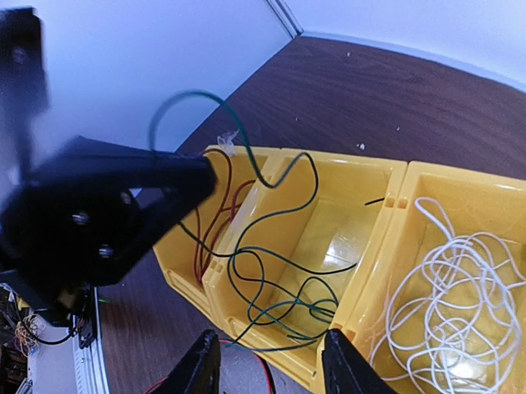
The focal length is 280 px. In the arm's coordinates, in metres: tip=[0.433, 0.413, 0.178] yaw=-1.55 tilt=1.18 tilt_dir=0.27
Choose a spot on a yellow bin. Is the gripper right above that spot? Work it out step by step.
Yellow bin: pixel (339, 233)
Spot straight below the gripper: (367, 361)
Gap right in the image ≈ -0.006 m
Gap up in the image ≈ 0.125 m
Image right, in the arm's axes = (cos(yaw), sin(yaw)) = (cos(-1.55), sin(-1.55)) = (0.021, -1.000)
Image up, in the arm's axes = (-sin(yaw), cos(yaw)) = (1.000, 0.021)
Move = gap right × image right + gap up × image up = -0.006 × (0.021, -1.000) + 0.125 × (1.000, 0.021) = (0.125, 0.009) m
New position = tip + move = (0.433, 0.413) + (0.125, 0.009) = (0.558, 0.422) m
Distance to move = √(0.125² + 0.009²) = 0.125 m
Lined up (within 0.02 m)? 0.125 ≥ 0.02, so no
